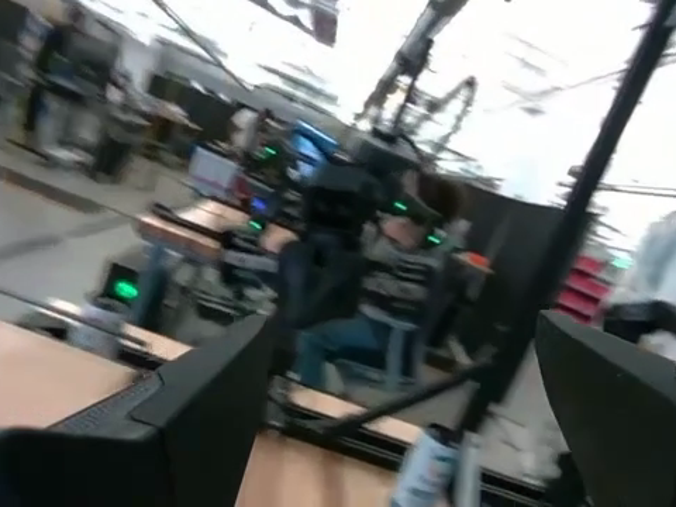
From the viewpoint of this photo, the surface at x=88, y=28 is 4.93 m away.
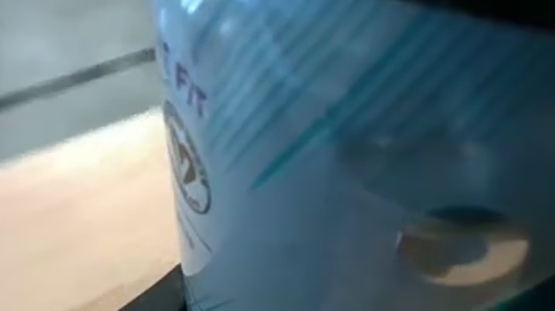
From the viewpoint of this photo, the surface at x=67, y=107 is 1.71 m away.
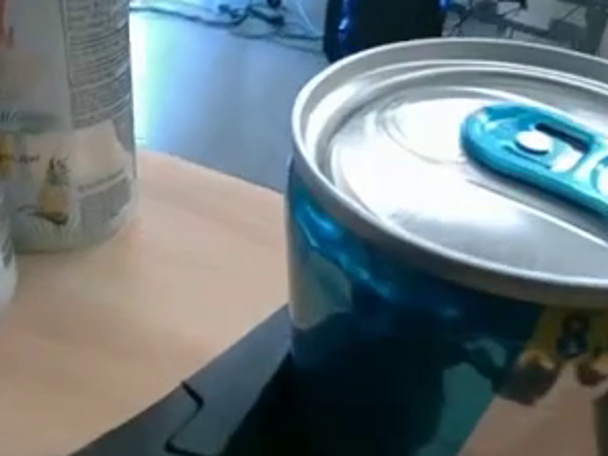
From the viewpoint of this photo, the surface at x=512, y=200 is 0.06 m away.
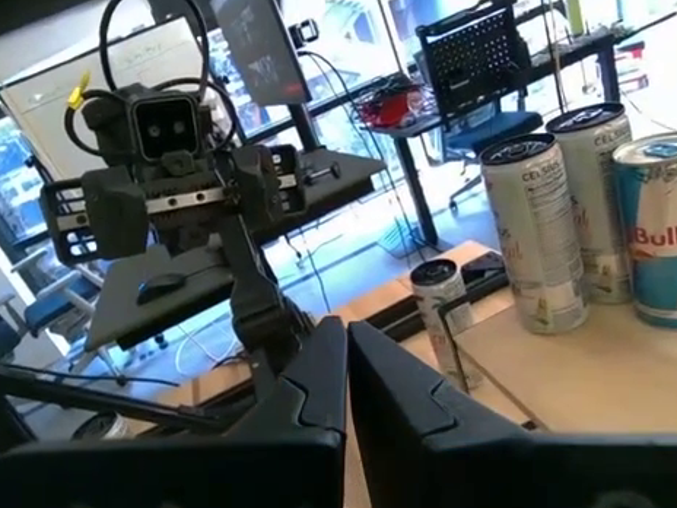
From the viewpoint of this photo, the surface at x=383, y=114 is 2.77 m away.
